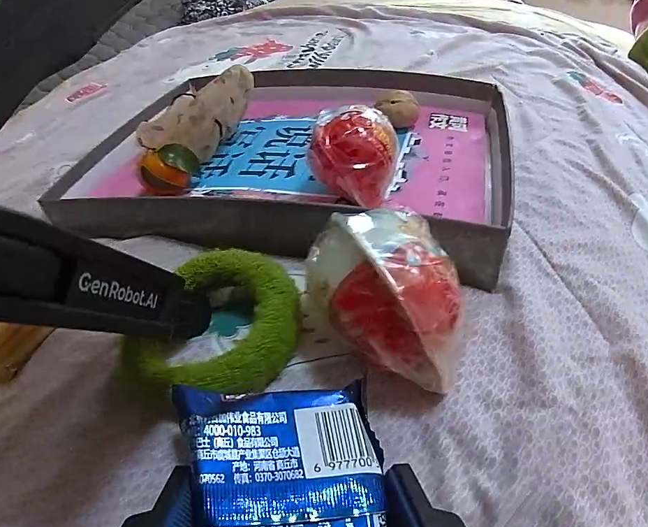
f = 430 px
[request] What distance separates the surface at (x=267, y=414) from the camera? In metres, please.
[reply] 0.111 m.
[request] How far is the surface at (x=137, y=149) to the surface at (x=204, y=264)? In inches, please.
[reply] 8.9 in.
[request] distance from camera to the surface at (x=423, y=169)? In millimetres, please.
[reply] 274 mm.
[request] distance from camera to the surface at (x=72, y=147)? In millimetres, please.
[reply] 392 mm.
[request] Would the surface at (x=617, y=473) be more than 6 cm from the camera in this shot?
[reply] Yep.
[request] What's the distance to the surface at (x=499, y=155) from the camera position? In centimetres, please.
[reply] 26.4 cm.
